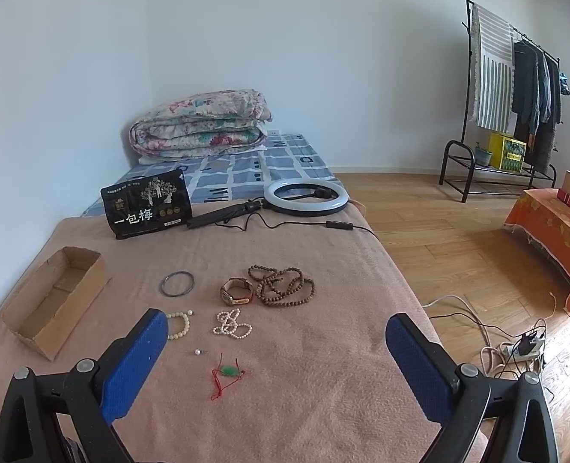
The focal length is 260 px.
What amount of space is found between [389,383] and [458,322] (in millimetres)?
650

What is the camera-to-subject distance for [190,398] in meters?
0.292

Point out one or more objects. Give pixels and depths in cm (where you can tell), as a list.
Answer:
- black bag [147,204]: 62.6 cm
- clothes rack [504,100]
- orange-draped table [551,228]
- ring light [305,194]
- checked sheet [255,170]: 108.2 cm
- folded quilt [200,125]: 121.6 cm

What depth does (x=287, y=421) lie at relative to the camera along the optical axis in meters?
0.270

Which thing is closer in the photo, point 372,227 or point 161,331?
point 161,331

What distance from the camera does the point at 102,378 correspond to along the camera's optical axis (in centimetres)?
5.8

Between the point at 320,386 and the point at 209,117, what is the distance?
1.242 metres

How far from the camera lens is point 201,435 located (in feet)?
0.805

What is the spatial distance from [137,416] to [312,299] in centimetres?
34.8

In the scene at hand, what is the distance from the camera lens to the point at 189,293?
46.7 cm

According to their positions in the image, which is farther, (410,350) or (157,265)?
(157,265)

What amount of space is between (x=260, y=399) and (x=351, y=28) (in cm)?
202.0

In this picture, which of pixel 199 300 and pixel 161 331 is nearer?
pixel 161 331

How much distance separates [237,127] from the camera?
4.081ft

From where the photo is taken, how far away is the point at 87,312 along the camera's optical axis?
40.0 cm

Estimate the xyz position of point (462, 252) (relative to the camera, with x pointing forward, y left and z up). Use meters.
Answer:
(1.075, -0.867, -0.101)

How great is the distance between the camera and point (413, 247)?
1.130 m

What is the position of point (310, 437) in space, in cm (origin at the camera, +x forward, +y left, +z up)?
(25.1, -3.5, -25.2)
